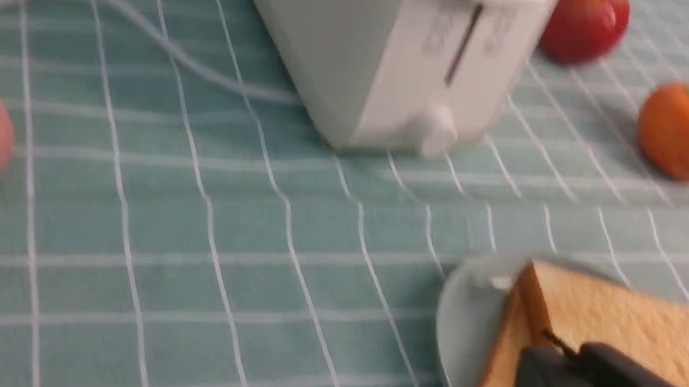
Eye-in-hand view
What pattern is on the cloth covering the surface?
White grid lines
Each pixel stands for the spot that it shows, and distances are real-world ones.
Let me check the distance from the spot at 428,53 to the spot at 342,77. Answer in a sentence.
My estimate is 2.1in.
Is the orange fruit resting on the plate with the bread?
No, it's on the cloth
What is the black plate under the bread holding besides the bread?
The plate is whitish, not black, and only bread is visible on it
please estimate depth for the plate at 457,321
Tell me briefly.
Depth: 16.8in.
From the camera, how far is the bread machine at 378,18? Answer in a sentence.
Its depth is about 16.5in.
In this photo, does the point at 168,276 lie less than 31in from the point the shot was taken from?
yes
